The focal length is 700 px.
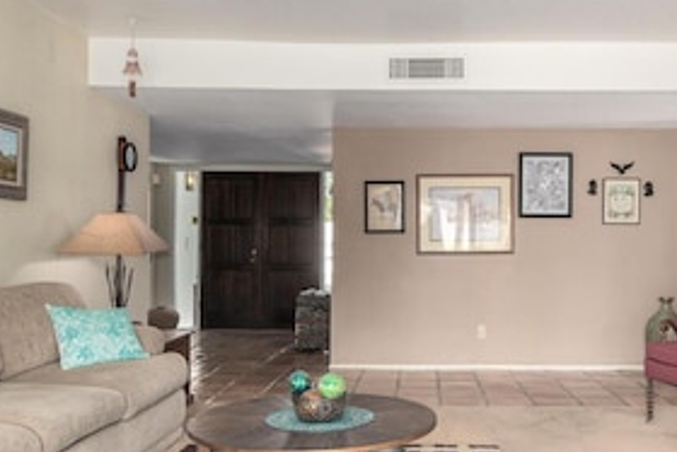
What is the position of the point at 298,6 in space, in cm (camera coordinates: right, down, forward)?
(-20, -122, 402)

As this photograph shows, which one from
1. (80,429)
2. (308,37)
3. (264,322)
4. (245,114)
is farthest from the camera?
(264,322)

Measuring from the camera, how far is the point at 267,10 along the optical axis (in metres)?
4.14

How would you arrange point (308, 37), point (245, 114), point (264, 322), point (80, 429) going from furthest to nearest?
point (264, 322)
point (245, 114)
point (308, 37)
point (80, 429)

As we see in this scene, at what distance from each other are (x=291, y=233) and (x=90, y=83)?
464cm

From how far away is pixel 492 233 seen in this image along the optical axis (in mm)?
6213

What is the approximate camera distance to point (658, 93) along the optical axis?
15.0 feet

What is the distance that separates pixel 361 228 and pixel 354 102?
145 centimetres

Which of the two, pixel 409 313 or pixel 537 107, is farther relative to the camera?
pixel 409 313

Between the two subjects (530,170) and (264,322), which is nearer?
(530,170)

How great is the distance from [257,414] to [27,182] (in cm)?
225

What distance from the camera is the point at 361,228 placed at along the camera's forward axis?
635 centimetres

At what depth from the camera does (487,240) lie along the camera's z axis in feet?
20.4

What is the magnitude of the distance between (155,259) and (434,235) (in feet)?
15.7

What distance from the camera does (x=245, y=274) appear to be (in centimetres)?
936

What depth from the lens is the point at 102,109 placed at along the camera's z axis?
202 inches

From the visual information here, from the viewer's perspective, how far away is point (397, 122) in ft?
19.7

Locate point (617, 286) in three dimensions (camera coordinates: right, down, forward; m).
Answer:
(2.54, 0.55, 6.05)

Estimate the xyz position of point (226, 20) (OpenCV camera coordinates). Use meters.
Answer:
(-0.64, -1.23, 4.38)

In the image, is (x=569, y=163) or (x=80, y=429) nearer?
(x=80, y=429)

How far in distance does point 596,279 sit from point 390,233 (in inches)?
75.0

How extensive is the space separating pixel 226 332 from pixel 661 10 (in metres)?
6.73

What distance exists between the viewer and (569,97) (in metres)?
4.78
